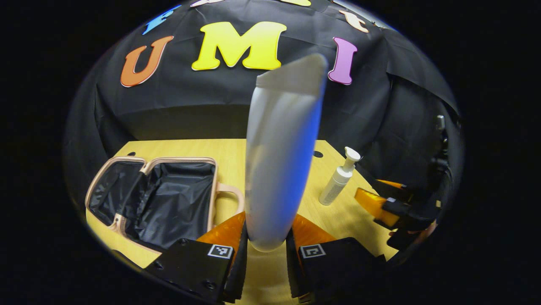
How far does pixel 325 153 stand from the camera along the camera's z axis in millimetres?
553

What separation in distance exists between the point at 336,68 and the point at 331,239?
645 mm

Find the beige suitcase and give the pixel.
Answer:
(127, 225)

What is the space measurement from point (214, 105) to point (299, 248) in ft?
1.669

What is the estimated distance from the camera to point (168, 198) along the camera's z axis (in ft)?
0.805

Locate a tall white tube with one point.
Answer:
(279, 157)

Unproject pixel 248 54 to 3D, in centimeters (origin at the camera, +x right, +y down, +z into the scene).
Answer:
(-7.5, -39.6, 33.9)

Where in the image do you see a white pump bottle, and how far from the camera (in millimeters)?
[337,180], 269 millimeters

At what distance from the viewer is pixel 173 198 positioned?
24.9 cm

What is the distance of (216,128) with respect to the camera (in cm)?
49.5

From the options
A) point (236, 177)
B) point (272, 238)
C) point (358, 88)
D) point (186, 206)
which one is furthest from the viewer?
point (358, 88)

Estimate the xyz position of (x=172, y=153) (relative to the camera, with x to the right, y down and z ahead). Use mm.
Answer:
(-369, -1, 406)

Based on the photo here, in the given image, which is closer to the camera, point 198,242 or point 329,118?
point 198,242

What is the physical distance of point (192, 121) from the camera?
1.473 feet

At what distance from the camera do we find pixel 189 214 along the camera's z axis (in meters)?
0.231

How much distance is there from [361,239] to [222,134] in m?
0.632

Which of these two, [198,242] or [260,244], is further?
[260,244]

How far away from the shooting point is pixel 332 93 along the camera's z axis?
1.628ft

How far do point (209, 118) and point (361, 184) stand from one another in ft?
2.117

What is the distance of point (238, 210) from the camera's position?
26.9 cm
